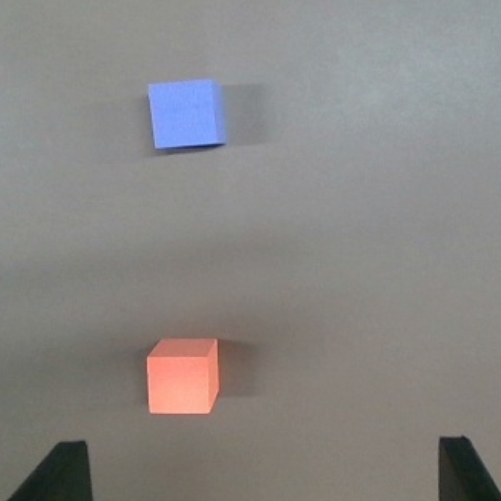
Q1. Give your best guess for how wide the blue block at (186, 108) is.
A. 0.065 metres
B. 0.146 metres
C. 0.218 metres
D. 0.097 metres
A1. A.

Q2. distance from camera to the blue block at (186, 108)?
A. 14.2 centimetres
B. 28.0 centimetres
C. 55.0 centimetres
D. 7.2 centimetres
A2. C.

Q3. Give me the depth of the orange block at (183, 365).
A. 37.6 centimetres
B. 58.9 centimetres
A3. B.

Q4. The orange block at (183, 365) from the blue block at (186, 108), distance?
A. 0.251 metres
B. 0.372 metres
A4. A.

